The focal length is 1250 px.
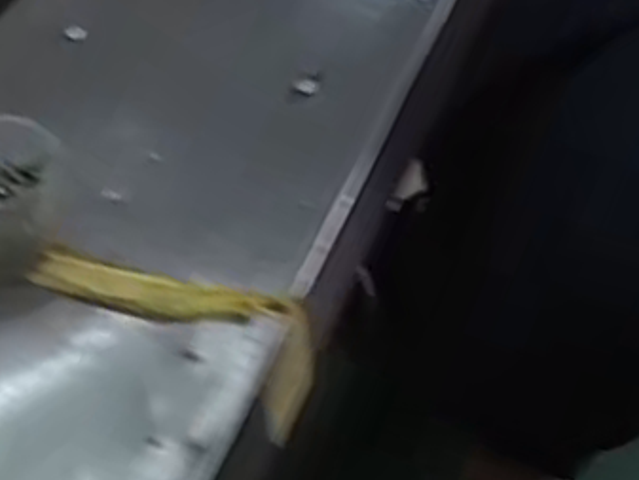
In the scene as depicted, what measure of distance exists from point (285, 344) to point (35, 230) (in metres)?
0.115

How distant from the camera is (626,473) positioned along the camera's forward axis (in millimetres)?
1155

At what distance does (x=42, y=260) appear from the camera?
52.0cm

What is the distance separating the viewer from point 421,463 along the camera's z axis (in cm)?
118.5

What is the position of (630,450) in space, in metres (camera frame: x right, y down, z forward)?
(0.277, 0.188, 1.134)

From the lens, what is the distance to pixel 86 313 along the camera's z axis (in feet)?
1.660

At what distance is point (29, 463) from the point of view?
1.485 feet

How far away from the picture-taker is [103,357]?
0.489m

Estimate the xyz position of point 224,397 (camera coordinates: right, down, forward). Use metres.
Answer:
(-0.036, 0.060, 0.473)

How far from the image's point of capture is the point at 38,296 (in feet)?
1.678

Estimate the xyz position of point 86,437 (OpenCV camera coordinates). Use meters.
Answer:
(-0.087, 0.073, 0.461)

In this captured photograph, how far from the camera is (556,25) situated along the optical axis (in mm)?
1012

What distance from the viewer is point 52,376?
18.87 inches
